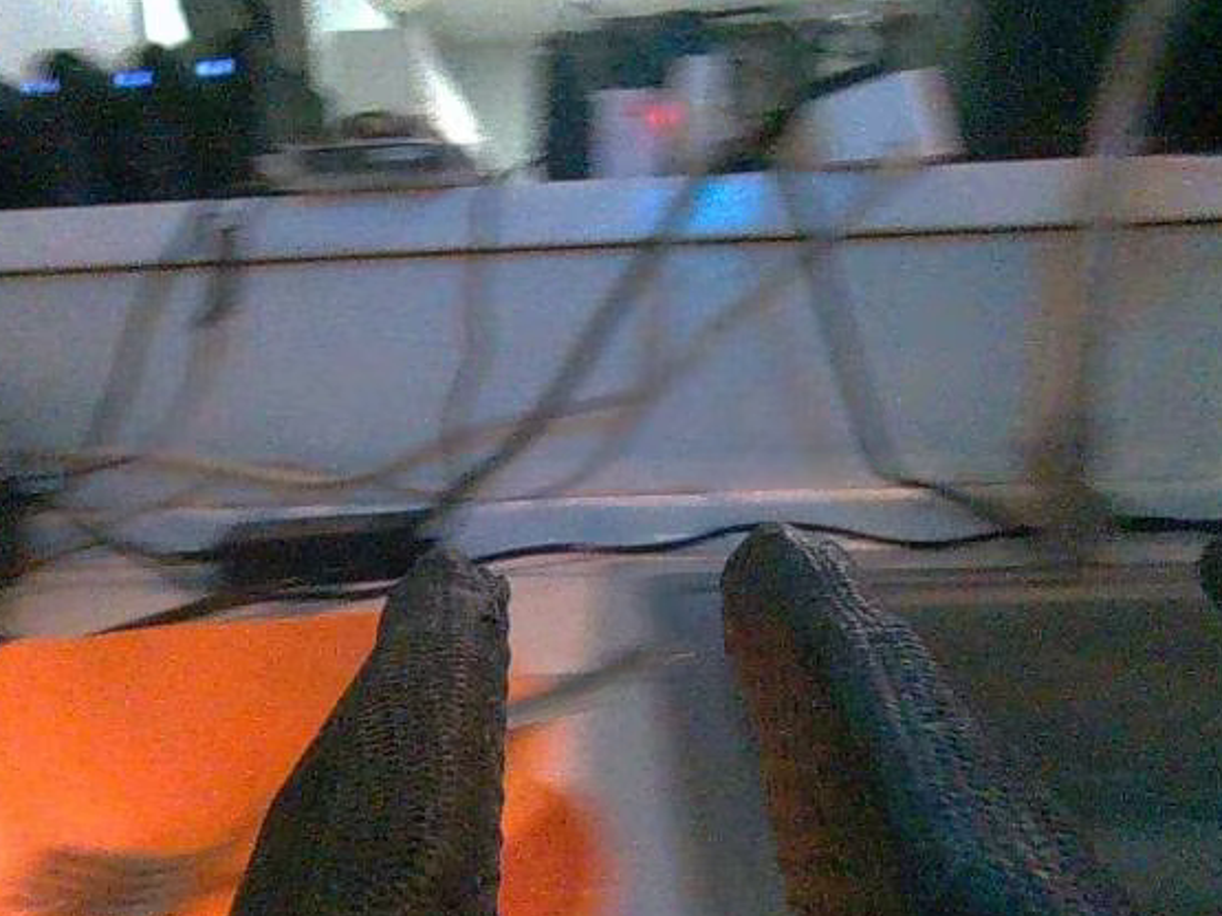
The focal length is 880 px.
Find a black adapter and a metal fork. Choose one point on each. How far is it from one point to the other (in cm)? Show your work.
Black adapter: pixel (344, 547), depth ≈ 52.4 cm
Metal fork: pixel (80, 886), depth ≈ 24.4 cm
Difference across the image ≈ 8.9 cm
Depth difference = 52.4 − 24.4 = 28.0 cm
Distance = √(difference across the image² + depth difference²) = √(8.9² + 28.0²) = 29.4 cm
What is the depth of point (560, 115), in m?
0.563
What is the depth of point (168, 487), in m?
0.571
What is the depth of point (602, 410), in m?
0.548
